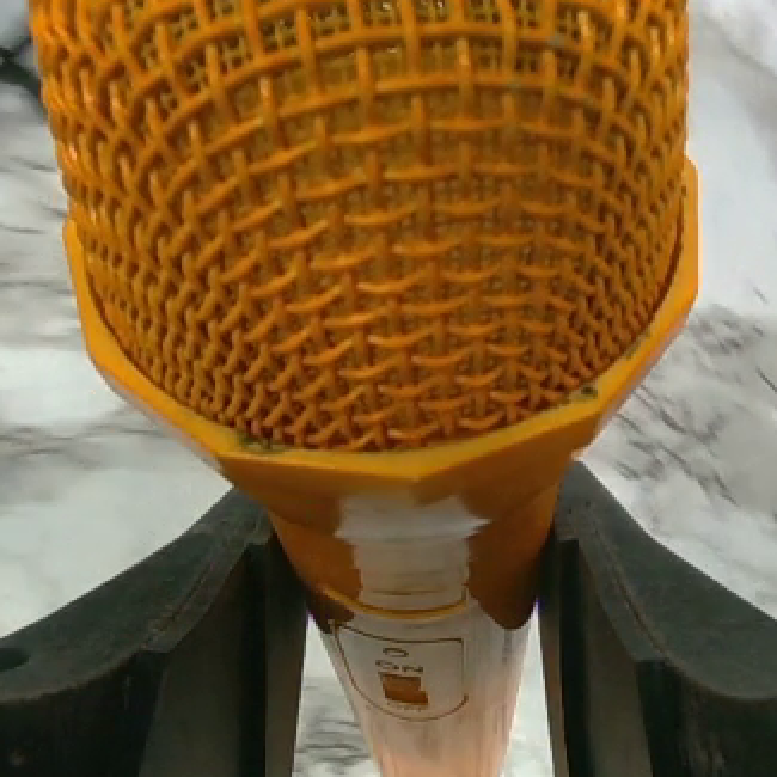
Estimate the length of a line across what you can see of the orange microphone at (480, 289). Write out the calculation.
Physical span ≈ 5.6 cm
Edges: (81, 307), (697, 280)
Span in pixels = √((697 - 81)² + (307 - 280)²) = 617 px
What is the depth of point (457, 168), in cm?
6.5
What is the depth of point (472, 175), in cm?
6.6
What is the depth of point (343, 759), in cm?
29.0
